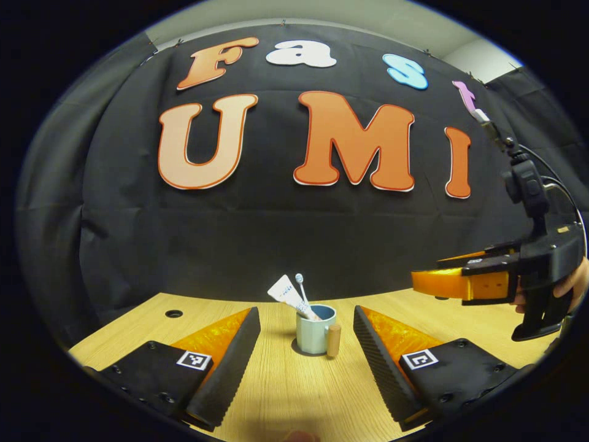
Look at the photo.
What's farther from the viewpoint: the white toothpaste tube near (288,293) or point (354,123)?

Point (354,123) is the farther one.

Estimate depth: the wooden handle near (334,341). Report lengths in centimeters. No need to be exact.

31 cm or so.

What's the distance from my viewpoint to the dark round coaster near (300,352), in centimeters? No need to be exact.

Estimated at 34 cm.

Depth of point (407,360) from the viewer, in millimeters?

Close to 55 mm.

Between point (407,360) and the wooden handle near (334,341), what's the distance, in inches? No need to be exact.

The distance is about 12 in.

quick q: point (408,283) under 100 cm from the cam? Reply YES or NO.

YES

